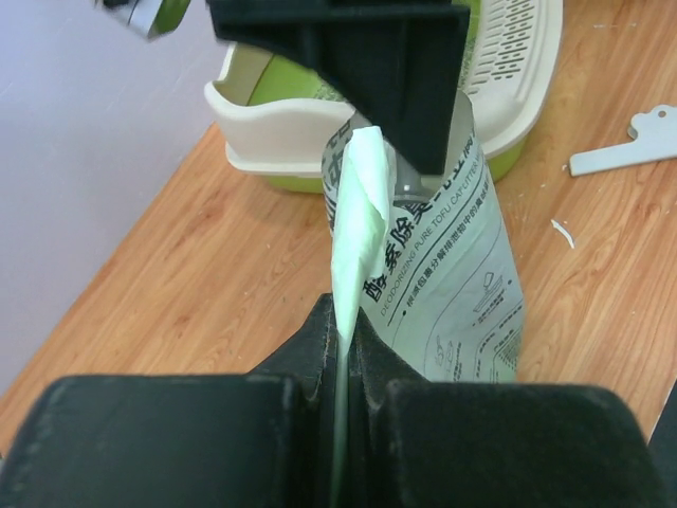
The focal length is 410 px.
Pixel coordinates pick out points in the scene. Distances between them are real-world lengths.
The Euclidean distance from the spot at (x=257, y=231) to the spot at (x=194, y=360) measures 177 millimeters.
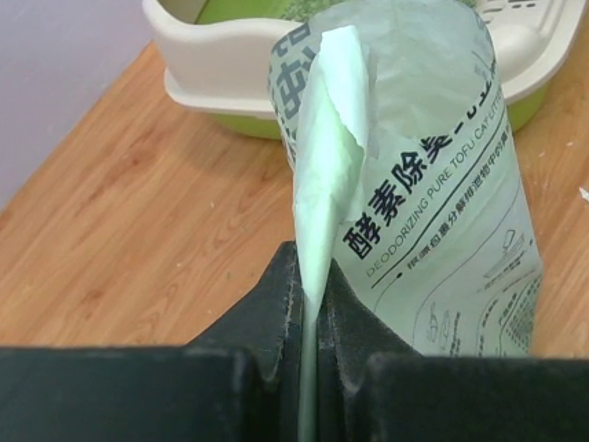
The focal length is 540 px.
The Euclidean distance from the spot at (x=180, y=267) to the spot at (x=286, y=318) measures 418 millimeters.
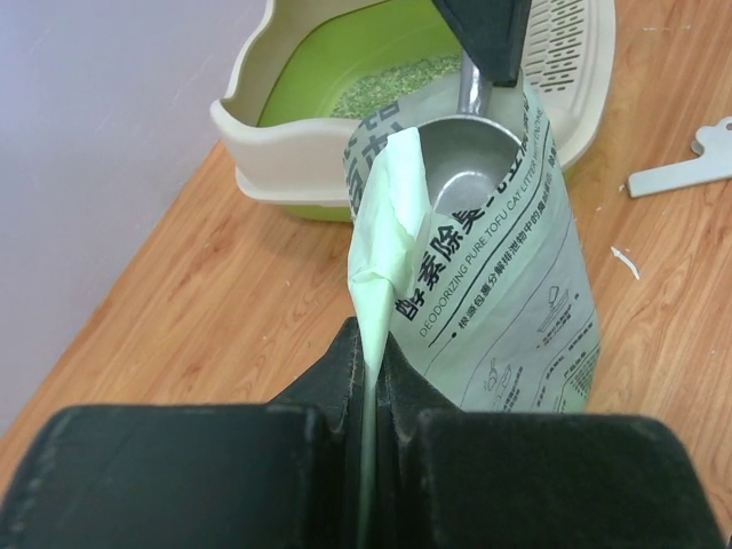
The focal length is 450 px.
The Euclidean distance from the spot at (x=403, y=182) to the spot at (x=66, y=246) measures 613 millimeters.
